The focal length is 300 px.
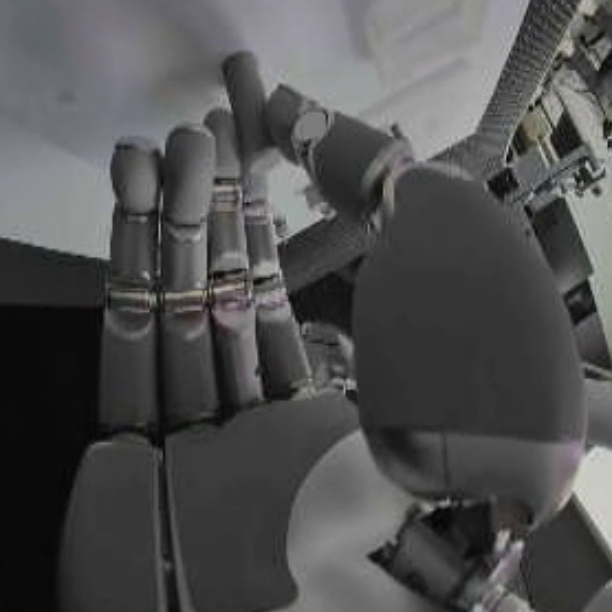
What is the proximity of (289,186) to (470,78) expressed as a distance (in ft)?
0.573

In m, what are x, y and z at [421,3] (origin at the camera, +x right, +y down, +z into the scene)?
(0.061, -0.124, 0.111)

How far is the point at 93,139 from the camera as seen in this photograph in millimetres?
113

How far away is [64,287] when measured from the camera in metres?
0.250

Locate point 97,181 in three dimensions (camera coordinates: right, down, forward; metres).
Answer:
(-0.123, -0.052, 0.140)

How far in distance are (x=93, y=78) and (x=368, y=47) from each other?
0.454 ft

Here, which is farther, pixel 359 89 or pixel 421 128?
pixel 421 128

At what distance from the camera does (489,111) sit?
0.269 meters

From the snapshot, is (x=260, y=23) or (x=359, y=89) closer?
(x=260, y=23)

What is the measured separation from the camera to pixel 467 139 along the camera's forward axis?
0.319 metres

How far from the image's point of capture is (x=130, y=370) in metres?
0.078

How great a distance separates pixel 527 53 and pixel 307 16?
0.786ft

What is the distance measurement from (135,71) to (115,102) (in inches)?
0.67

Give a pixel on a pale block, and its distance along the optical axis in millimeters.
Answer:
(436, 12), 117 millimeters

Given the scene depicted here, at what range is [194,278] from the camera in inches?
3.41

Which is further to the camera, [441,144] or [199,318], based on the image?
[441,144]

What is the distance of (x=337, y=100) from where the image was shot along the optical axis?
0.166 meters

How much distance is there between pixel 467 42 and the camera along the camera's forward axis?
0.464ft
